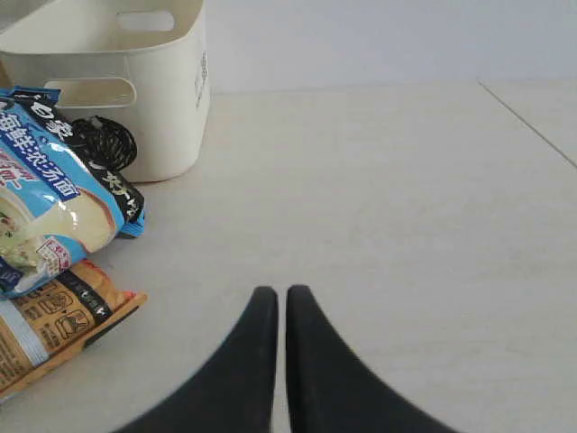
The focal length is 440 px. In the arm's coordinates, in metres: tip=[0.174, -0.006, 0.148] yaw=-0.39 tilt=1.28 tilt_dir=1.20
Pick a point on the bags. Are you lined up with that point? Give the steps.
Bags: at (45, 207)
Going straight down, the gripper lands: below the picture
Offset right in the picture ≈ -0.171 m
Offset up in the picture ≈ 0.170 m
Picture right, in the arm's axes = (cos(yaw), sin(yaw)) = (cos(-0.39), sin(-0.39)) = (0.925, -0.380)
Picture up, in the arm's axes = (-sin(yaw), cos(yaw)) = (0.380, 0.925)
Move = offset right * picture right + offset up * picture up = -0.171 * (0.925, -0.380) + 0.170 * (0.380, 0.925) = (-0.094, 0.222) m
Target = tip + move = (0.174, -0.006) + (-0.094, 0.222) = (0.080, 0.216) m
Length of the move = sqrt((-0.094)^2 + 0.222^2) = 0.241 m
Lined up (within 0.02 m)? 0.241 >= 0.02, so no
